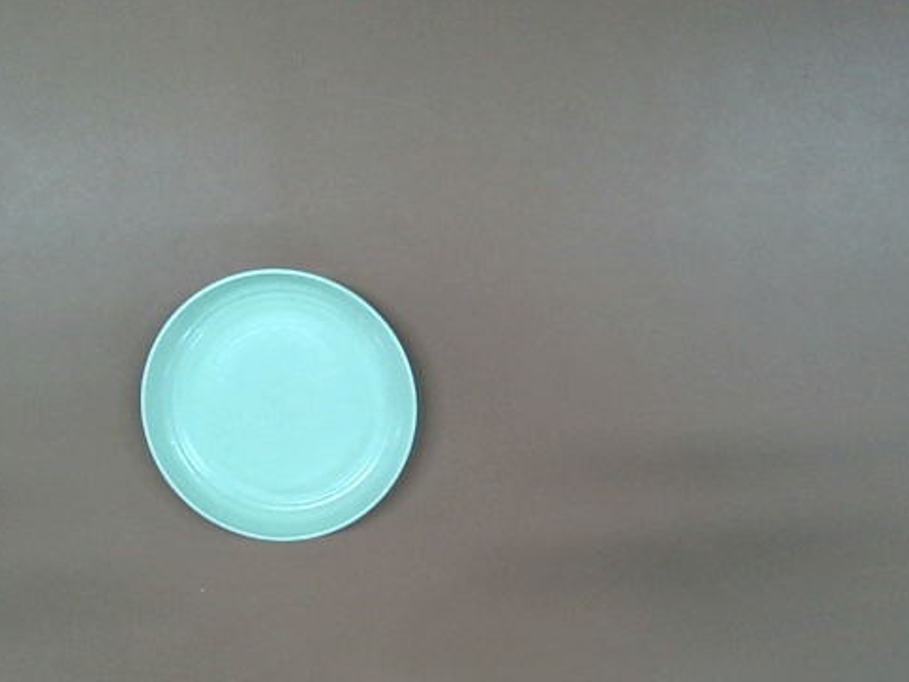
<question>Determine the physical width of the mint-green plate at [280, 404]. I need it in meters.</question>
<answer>roughly 0.20m</answer>
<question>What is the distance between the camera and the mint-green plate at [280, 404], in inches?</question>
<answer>roughly 21in</answer>
